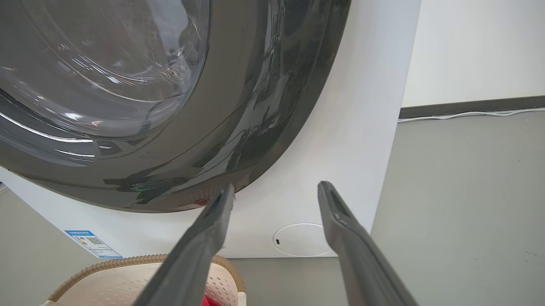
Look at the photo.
Prompt: Which one is farther, camera-wise: the surface at (361, 260) or the white washing machine near (349, 128)?
Response: The white washing machine near (349, 128)

Prompt: How far away from the viewer does the surface at (393, 40) sit?
Response: 15.3 centimeters

Prompt: What depth does the camera see the surface at (99, 143) at?
Response: 22.8 centimeters

Prompt: The surface at (334, 143) is how far from the camera?
Response: 21.2 centimeters

Prompt: Give me the depth of the surface at (245, 226).
Response: 31.8 centimeters

Prompt: Find the depth of the surface at (61, 172).
Response: 23.6 centimeters

Prompt: Distance between the white washing machine near (349, 128) and the surface at (361, 260) please
Response: 15.5 centimeters

Prompt: Where along the depth axis is the surface at (168, 167), counting from the camera?
Response: 21.8 centimeters

